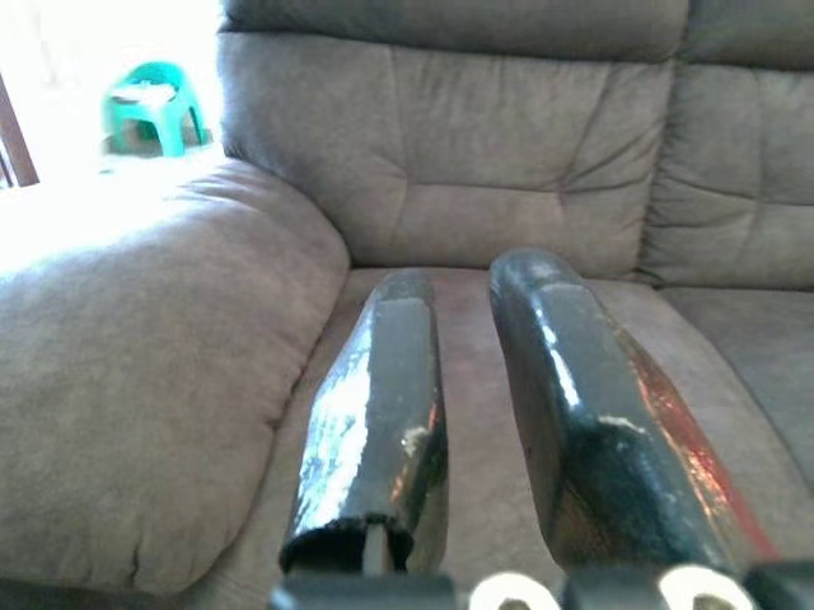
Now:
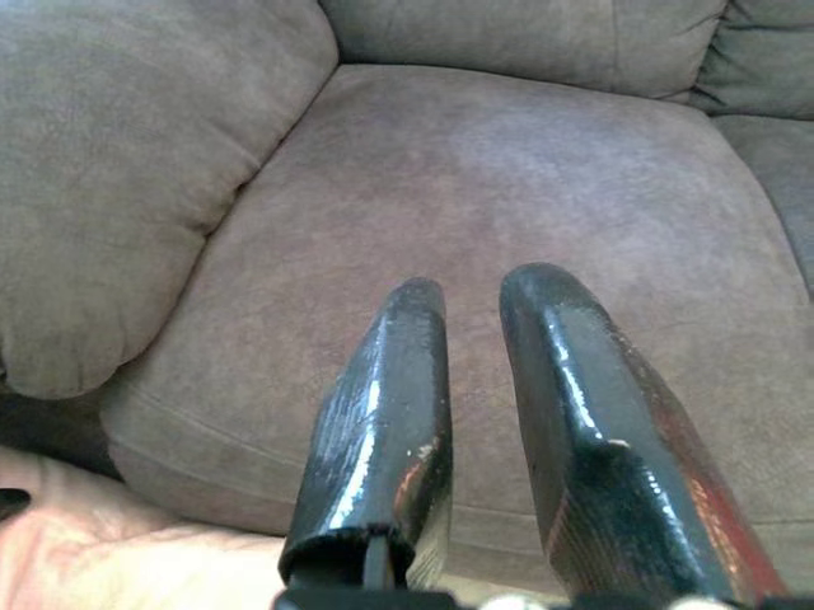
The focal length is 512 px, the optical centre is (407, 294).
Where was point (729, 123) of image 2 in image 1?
[671, 294]
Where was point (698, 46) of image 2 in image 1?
[633, 240]
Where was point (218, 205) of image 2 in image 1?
[283, 402]
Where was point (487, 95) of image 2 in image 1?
[480, 289]
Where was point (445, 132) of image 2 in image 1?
[455, 323]
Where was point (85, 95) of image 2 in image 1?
[193, 325]
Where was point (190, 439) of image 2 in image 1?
out of view
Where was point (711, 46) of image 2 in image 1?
[643, 239]
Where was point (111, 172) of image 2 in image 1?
[216, 384]
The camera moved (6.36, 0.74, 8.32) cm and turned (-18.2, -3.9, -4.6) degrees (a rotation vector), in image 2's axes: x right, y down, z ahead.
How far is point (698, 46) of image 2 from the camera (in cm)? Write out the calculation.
Same point in image 1: (633, 240)
Lens distortion: small
With the camera's turn undone = (633, 240) rotated by (18.2, 3.9, 4.6) degrees = (709, 82)
Shift in y = 82 - 46 = 36 px
Pixels from centre = 82 - 294 = -212 px
Depth = (focal length · move down - pixels from centre · move ahead) / shift = (512 · 0.74 - (-212) · 8.32) / 36 = (378.88 - (-1763.84)) / 36 = 2142.72 / 36 = 59.5 cm
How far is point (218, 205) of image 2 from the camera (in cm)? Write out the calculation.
Same point in image 1: (283, 402)
Lens distortion: small
With the camera's turn undone = (283, 402) rotated by (18.2, 3.9, 4.6) degrees = (319, 229)
Shift in x = 319 - 218 = 101 px
Pixels from centre = 319 - 407 = -88 px
Depth = (focal length · move right - pixels from centre · move ahead) / shift = (512 · 6.36 - (-88) · 8.32) / 101 = (3256.32 - (-732.16)) / 101 = 3988.48 / 101 = 39.5 cm
